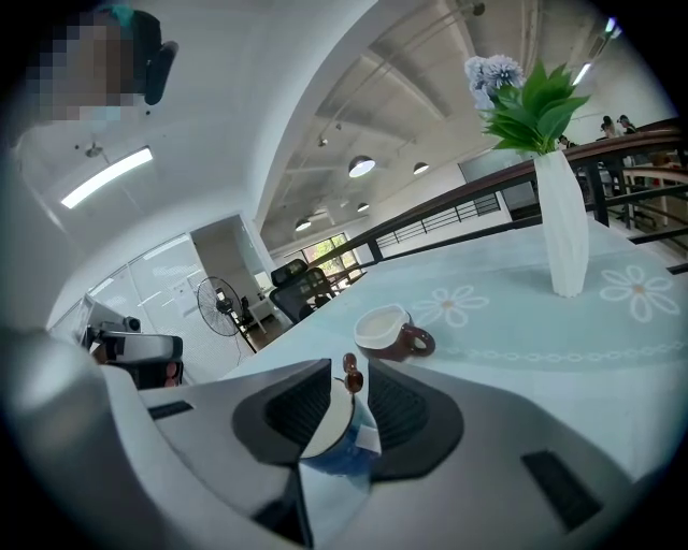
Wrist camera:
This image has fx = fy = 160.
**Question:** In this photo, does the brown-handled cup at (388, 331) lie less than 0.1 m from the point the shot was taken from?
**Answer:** no

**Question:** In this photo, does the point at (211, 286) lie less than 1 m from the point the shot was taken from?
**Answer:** no

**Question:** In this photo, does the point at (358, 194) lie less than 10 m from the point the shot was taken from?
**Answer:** yes

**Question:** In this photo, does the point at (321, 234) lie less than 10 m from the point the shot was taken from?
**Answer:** yes

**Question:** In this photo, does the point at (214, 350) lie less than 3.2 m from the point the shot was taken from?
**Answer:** yes

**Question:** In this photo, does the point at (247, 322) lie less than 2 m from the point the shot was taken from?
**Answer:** no

